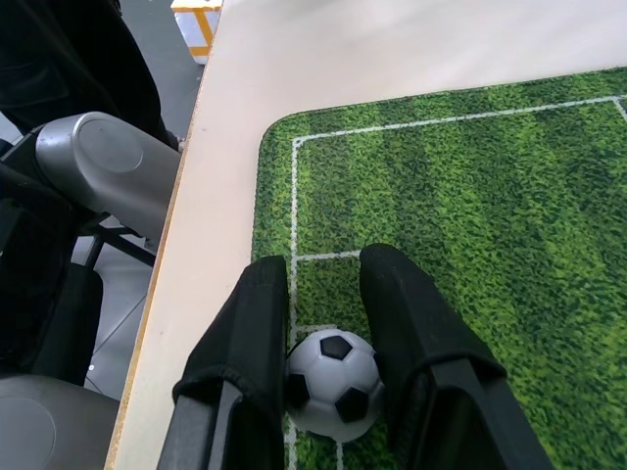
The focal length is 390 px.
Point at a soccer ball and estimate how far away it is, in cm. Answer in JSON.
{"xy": [334, 381], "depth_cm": 7.4}
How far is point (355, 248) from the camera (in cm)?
11.1
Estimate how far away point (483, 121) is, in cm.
12.5
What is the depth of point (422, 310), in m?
0.068
